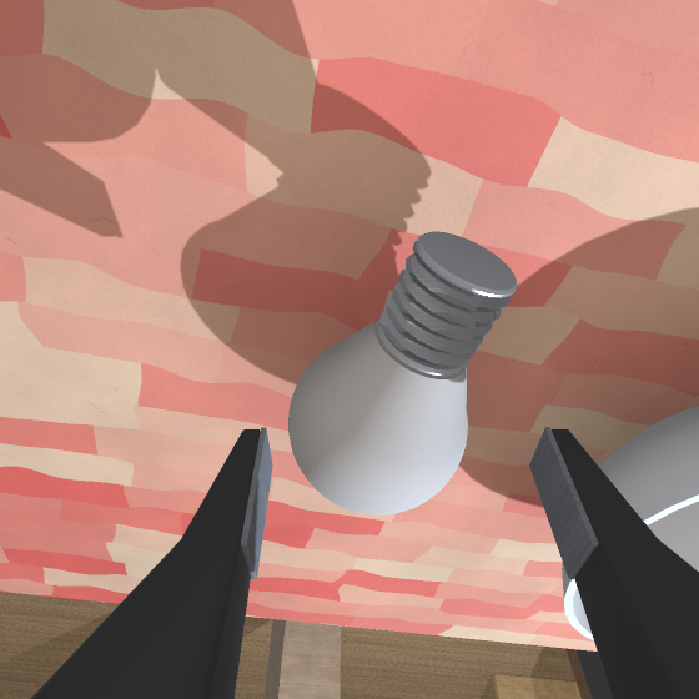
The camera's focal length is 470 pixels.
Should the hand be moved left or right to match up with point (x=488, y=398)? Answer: Right.
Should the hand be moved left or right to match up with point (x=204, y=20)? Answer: Left.
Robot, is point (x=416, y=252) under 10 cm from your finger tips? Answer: Yes.
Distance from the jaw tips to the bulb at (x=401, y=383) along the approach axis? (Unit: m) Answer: Around 0.010 m.
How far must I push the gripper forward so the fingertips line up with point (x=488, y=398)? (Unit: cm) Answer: Around 4.8 cm.
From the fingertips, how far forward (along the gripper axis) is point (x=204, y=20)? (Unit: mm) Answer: Around 52 mm.
